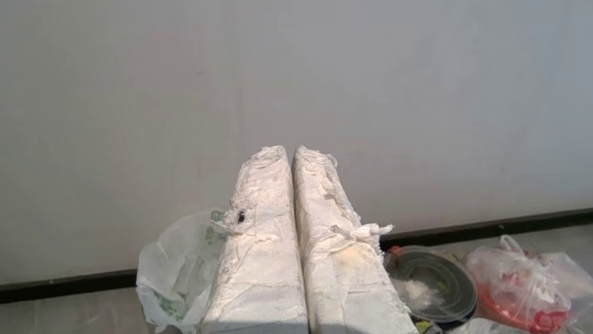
- greater camera distance (pixel column 33, row 145, pixel column 437, row 83): pixel column 437, row 83
- distance from camera to pixel column 206, row 237: 82.7 cm
- pixel column 116, row 248 depth value: 87.8 cm
- pixel column 432, row 42 distance from lens: 75.3 cm
- viewer distance to pixel column 72, row 224: 81.5 cm
- pixel column 33, row 145 → pixel column 432, row 42 length: 66.7 cm
- point-to-point distance pixel column 116, row 248–pixel column 206, row 237: 20.7 cm
